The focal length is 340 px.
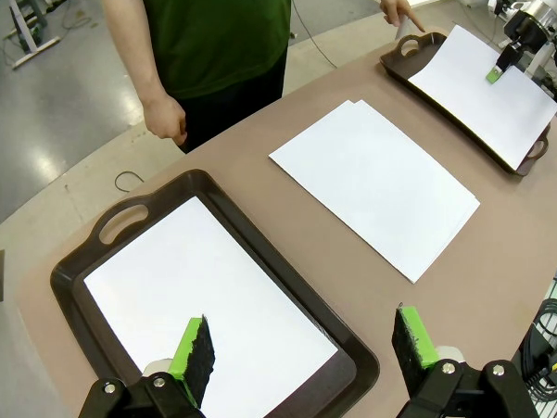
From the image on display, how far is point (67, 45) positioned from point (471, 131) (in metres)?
2.76

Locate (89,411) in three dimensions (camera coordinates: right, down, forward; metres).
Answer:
(-0.058, 0.061, 0.077)

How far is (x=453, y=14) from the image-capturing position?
95.22 inches

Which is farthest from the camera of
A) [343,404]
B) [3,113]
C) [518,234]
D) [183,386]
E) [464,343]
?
[3,113]

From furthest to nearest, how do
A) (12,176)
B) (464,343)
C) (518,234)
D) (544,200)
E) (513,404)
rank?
(12,176) > (544,200) > (518,234) > (464,343) > (513,404)

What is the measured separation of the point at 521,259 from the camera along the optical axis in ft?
1.52

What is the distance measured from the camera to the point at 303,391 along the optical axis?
367mm

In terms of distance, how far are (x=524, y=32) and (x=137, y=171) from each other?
1583 millimetres

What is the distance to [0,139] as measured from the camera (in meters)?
1.62

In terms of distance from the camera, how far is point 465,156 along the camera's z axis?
0.56 meters

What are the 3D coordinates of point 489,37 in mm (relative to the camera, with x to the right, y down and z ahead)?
(1884, -1556, 2303)

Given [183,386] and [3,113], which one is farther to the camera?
[3,113]

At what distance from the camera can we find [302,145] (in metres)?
0.55

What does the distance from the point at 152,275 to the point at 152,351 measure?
0.340 ft

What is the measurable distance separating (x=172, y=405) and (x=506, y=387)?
0.10 meters

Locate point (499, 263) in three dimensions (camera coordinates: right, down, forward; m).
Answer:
(0.361, 0.088, 0.461)

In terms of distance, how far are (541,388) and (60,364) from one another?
862 millimetres

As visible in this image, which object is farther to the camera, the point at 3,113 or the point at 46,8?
the point at 46,8

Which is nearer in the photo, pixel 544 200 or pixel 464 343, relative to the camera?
pixel 464 343

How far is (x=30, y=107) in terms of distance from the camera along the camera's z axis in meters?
1.73

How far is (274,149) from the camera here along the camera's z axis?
1.782 ft

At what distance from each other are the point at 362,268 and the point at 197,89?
47.0 cm

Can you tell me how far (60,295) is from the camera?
390 millimetres
